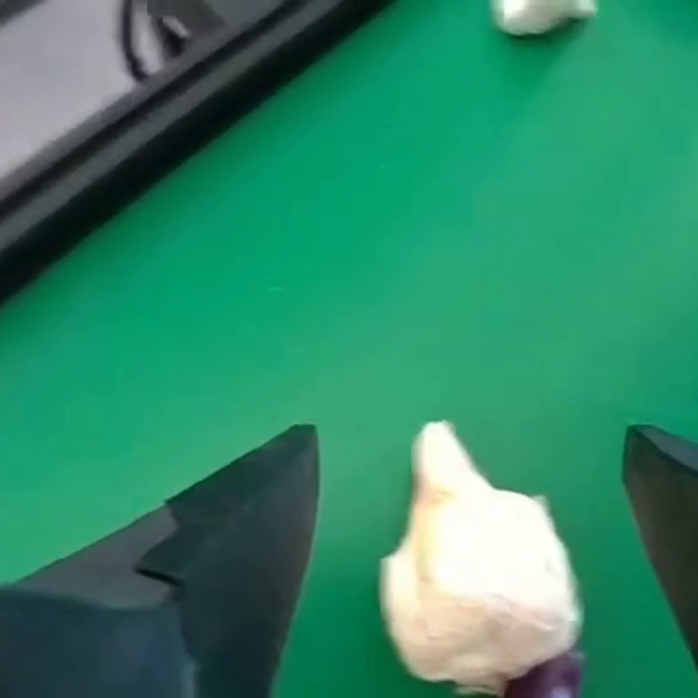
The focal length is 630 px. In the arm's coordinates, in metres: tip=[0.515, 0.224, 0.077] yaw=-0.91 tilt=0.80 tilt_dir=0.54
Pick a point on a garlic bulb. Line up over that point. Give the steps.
Garlic bulb: pixel (474, 580)
Going straight down, the gripper lands at: (443, 506)
Error right in the picture: about 0.005 m
Error up in the picture: about -0.016 m
Picture right, in the arm's axes = (cos(yaw), sin(yaw)) = (cos(-0.91), sin(-0.91)) = (0.614, -0.790)
Picture up, in the arm's axes = (-sin(yaw), cos(yaw)) = (0.790, 0.614)
Move = error right * picture right + error up * picture up = 0.005 * (0.614, -0.790) + (-0.016) * (0.790, 0.614) = (-0.010, -0.014) m
New position = tip + move = (0.515, 0.224) + (-0.010, -0.014) = (0.505, 0.210) m
Distance to move = sqrt((-0.010)^2 + (-0.014)^2) = 0.017 m
Lined up before the move (within 0.02 m)? 0.017 < 0.02, so yes
